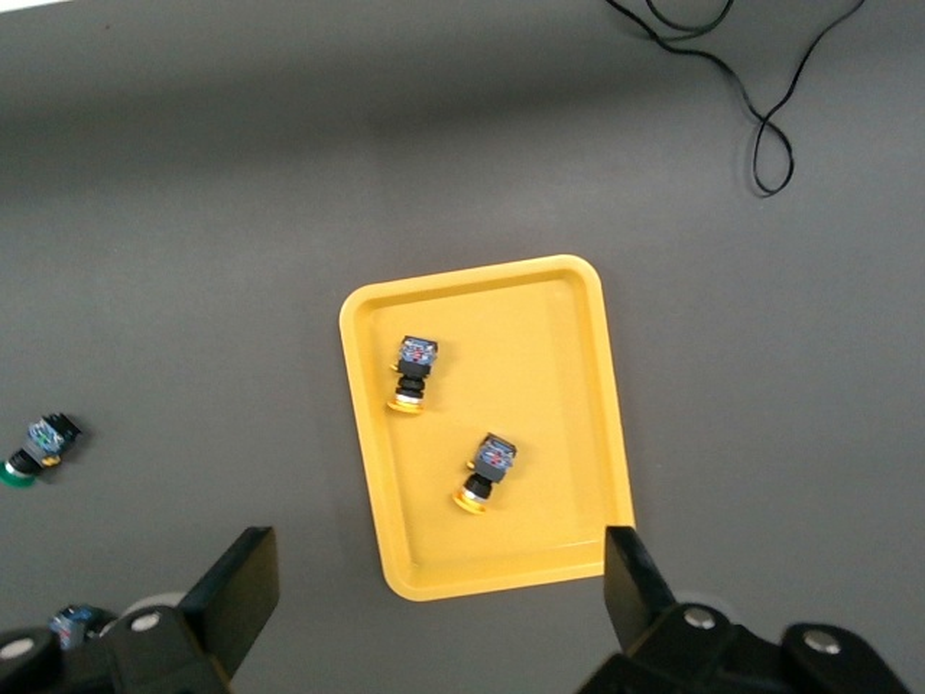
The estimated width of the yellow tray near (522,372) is 265 mm.
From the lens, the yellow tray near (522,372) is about 597 mm away.
